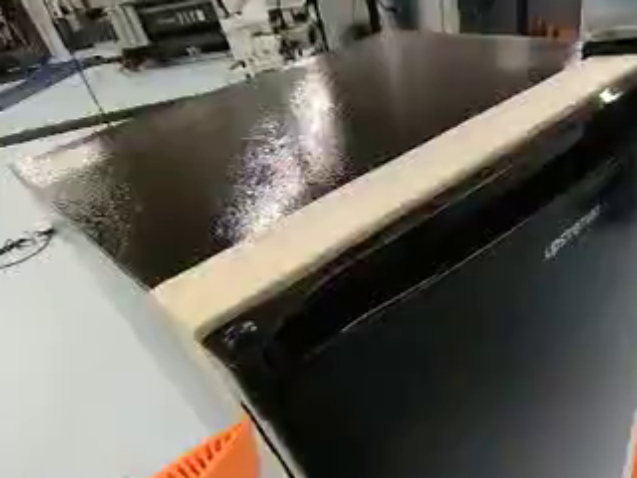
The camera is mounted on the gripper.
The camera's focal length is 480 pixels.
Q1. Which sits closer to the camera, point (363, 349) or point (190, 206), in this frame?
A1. point (363, 349)

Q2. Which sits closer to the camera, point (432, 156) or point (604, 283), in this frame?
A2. point (432, 156)

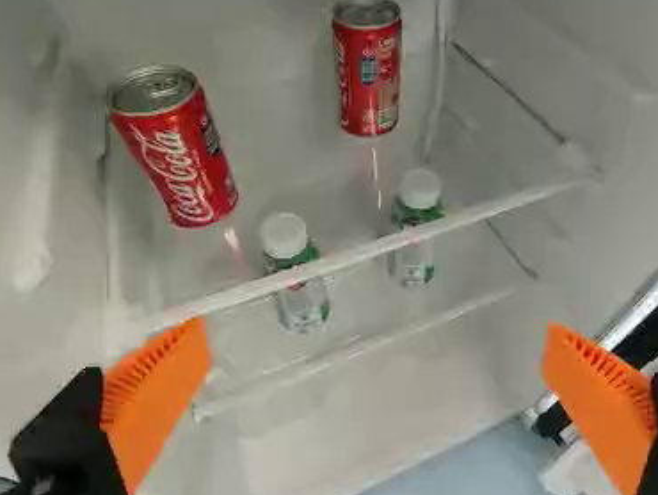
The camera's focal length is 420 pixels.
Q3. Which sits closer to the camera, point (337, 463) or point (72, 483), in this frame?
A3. point (72, 483)

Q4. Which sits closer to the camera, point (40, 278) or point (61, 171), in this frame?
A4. point (40, 278)

